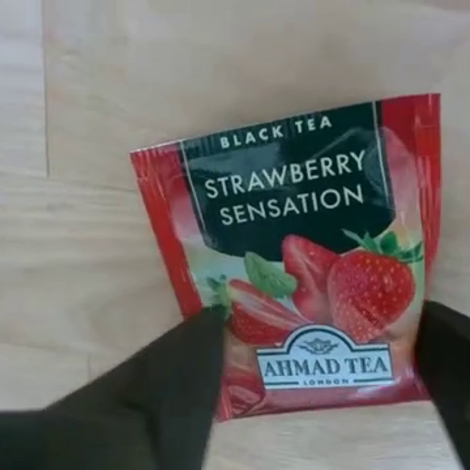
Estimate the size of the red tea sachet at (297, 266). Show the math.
Actual span: about 5.2 cm
Opposite edges: (174, 287), (437, 243)
Span in the image = sqrt((437 - 174)^2 + (287 - 243)^2) = 267 px
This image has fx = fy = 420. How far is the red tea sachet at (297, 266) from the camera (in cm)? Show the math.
Distance from the camera = focal length * actual span / span in the image = 420 * 5.2 / 267 = 8.2 cm
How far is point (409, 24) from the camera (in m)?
0.074
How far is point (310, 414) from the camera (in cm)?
10.6
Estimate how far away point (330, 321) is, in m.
0.084
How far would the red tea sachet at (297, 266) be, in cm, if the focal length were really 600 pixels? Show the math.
Distance from the camera = focal length * actual span / span in the image = 600 * 5.2 / 267 = 11.7 cm
